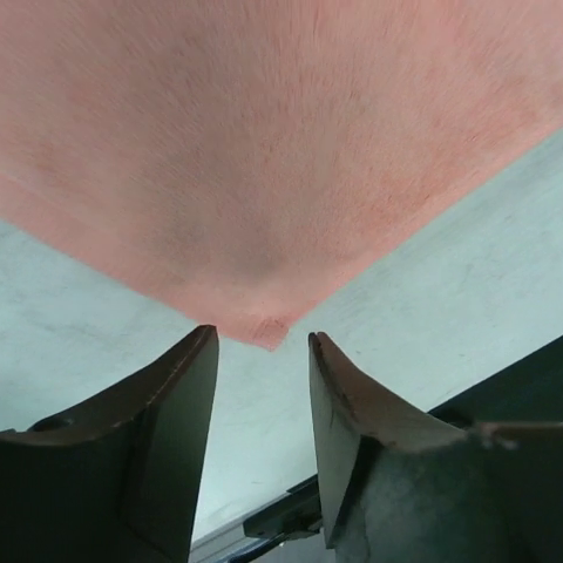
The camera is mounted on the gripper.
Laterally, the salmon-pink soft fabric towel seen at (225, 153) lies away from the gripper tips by 0.010 m to the left.
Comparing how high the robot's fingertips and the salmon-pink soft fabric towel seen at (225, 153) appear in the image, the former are lower.
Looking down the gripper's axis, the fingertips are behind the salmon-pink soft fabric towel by 0.034 m.
